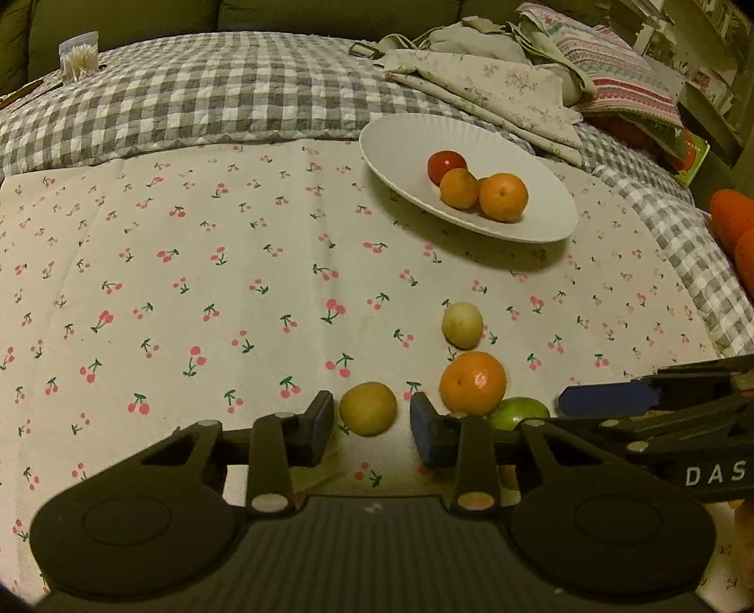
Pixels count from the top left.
Query: Is the 1 centimeter opening of the gripper wide enough for the green-yellow fruit near (367, 405)?
Options: Yes | No
Result: No
Query: Compared with the green-yellow fruit near (367, 405), is the red tomato near (441, 162) closer to the camera or farther from it?
Options: closer | farther
Result: farther
Query: To reach the yellow fruit near (462, 320), which is stationary, would the red tomato near (441, 162) move closer to the camera or farther from the camera?
Options: farther | closer
Result: closer
